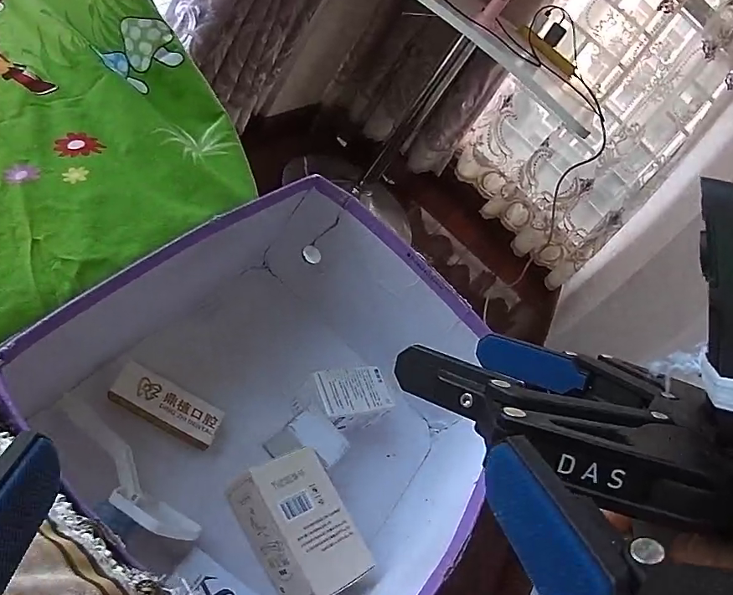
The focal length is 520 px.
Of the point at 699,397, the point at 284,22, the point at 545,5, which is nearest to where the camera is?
the point at 699,397

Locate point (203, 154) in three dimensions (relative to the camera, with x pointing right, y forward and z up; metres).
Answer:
(-0.121, 0.365, 0.109)

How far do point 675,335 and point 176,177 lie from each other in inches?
43.97

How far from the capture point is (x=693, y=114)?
132.8 centimetres

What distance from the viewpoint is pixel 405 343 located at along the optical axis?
450 mm

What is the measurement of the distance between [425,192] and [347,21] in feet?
2.240

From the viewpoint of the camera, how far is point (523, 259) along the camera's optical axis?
1.752 meters

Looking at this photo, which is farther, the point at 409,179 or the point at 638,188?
the point at 409,179

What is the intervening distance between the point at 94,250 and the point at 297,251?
0.217 metres

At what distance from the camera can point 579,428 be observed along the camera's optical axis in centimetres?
13.8

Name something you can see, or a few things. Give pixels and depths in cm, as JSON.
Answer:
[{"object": "dental carton", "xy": [165, 402], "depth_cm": 32.5}, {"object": "cream barcode carton", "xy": [303, 532], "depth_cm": 29.2}, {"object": "purple box", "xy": [196, 243], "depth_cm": 31.1}]

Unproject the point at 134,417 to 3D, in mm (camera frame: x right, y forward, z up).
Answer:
(-152, 314, -82)

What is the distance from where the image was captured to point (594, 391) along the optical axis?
8.73 inches

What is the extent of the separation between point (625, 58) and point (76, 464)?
1695 mm

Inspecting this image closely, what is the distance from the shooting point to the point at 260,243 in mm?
429

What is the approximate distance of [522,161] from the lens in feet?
5.343

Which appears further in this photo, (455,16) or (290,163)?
(290,163)

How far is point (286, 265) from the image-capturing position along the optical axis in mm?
467
